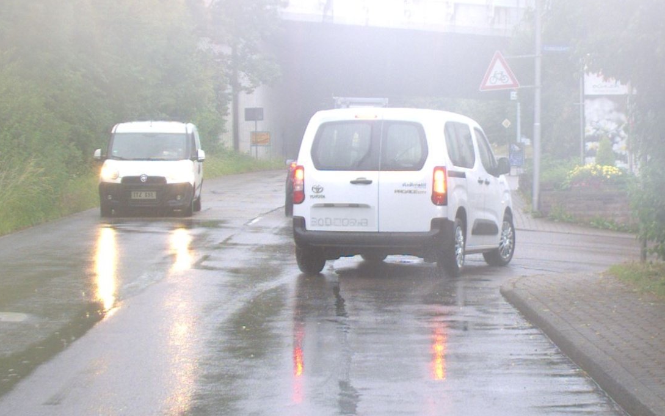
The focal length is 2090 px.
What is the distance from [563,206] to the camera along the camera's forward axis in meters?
38.4

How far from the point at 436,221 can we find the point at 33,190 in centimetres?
1263

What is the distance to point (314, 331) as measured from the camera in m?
22.1

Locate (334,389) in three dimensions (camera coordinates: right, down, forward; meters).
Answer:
(0.02, 1.89, 22.00)

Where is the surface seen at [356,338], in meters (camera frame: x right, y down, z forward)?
(0.25, 1.36, 22.03)

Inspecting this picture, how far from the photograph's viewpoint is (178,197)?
38695 mm

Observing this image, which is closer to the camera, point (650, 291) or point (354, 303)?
point (650, 291)

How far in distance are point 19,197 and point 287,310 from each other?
11.5m

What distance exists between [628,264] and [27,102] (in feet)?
56.8

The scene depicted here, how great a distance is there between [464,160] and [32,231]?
458 inches

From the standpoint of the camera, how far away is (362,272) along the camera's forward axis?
22.5 m

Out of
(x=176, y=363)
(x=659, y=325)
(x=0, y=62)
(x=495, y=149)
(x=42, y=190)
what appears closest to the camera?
(x=176, y=363)

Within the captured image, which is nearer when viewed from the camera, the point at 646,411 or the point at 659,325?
the point at 646,411

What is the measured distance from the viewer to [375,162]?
21.9 m

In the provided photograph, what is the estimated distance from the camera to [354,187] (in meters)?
22.0

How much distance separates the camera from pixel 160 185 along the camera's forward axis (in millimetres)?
38602

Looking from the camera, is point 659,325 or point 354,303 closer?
point 659,325

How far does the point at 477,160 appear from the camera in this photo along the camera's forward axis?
859 inches

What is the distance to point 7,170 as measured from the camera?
1314 inches

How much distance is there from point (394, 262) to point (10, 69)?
583 inches

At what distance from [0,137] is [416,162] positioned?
14228 mm

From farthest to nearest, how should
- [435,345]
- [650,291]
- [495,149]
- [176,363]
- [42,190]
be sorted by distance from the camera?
[42,190] → [495,149] → [435,345] → [650,291] → [176,363]

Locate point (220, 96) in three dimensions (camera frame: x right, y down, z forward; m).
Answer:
(-4.09, -4.00, 75.97)
